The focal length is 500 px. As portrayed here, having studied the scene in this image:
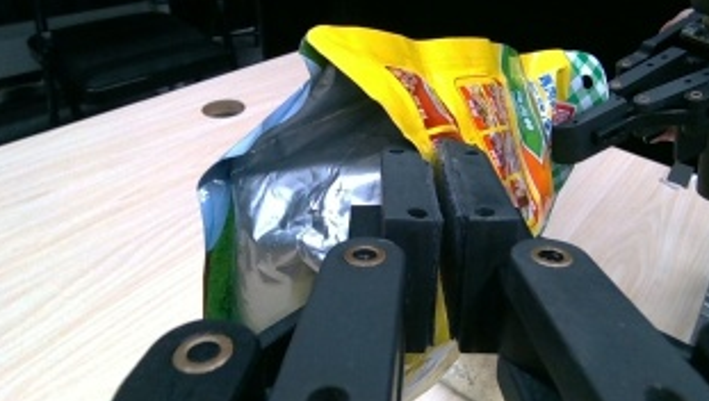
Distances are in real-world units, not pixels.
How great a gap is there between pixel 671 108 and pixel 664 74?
32mm

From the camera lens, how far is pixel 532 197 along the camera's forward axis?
0.580ft

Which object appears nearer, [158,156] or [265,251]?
[265,251]

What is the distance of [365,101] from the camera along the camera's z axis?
0.147 m

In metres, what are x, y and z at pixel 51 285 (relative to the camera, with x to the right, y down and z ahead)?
(-0.215, 0.061, 0.373)

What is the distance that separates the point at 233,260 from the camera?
0.441 ft

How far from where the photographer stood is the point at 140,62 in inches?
48.64

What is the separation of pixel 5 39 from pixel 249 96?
1288 mm

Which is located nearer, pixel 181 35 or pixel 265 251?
pixel 265 251

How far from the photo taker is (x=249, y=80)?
66.8 centimetres

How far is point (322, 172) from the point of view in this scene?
130 millimetres

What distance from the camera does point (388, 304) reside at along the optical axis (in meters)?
0.065

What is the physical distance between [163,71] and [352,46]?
1215mm

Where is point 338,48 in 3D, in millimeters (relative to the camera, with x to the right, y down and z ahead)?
(-4, -42, 137)

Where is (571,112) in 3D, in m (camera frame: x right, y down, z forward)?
(0.104, -0.042, 0.227)

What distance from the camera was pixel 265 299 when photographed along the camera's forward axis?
125 millimetres

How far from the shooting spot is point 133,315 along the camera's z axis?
0.350 meters

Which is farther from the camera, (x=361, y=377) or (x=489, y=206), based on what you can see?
(x=489, y=206)

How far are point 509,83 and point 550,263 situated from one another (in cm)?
13.1

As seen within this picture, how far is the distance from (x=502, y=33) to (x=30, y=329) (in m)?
1.147

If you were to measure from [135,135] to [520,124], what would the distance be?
47.0 cm

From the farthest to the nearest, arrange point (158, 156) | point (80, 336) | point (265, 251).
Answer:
point (158, 156)
point (80, 336)
point (265, 251)

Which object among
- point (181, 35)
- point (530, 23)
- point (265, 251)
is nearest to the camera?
point (265, 251)
